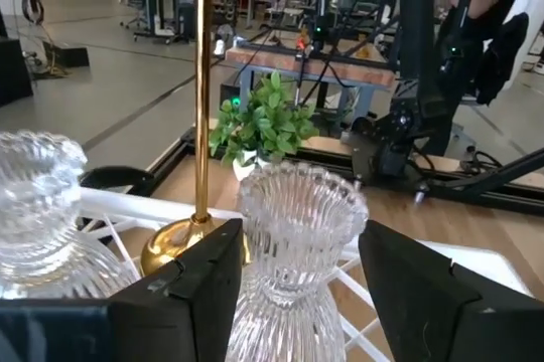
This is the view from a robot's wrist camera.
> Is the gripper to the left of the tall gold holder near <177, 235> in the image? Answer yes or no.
no
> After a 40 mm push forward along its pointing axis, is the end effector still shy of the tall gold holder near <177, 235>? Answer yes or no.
yes
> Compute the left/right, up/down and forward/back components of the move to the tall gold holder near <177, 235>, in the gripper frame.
left by 67 mm, down by 39 mm, forward by 74 mm
